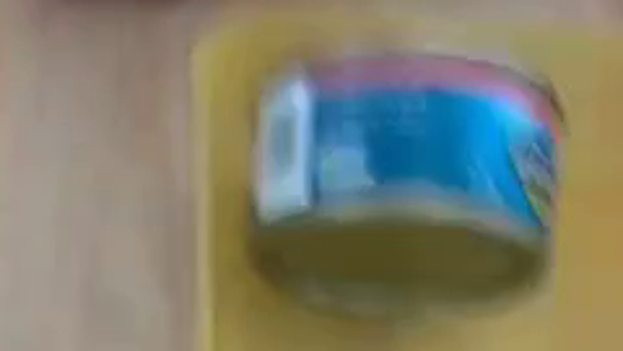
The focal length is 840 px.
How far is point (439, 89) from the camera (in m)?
0.194
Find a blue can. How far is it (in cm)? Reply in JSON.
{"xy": [401, 178], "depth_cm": 19.1}
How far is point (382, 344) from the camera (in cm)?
25.8
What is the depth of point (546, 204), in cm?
20.3
